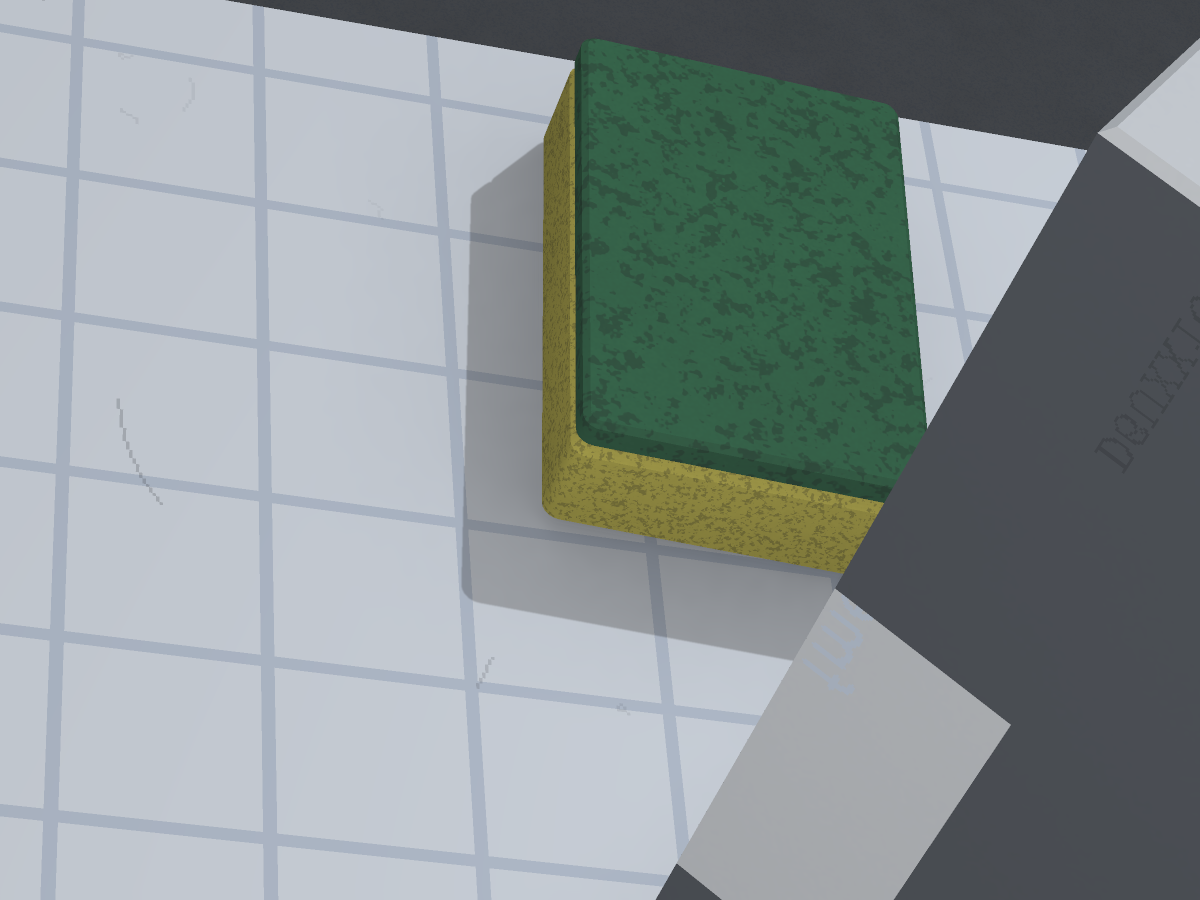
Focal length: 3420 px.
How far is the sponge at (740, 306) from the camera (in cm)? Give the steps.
Actual span ≈ 6.3 cm
Endpoints: (543, 305), (915, 307)
Span in the image = sqrt((915 - 543)^2 + (307 - 305)^2) = 372 px
Depth = focal length * actual span / span in the image = 3420 * 6.3 / 372 = 57.9 cm
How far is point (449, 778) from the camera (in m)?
0.523
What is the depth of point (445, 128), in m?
0.615
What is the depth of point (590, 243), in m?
0.569
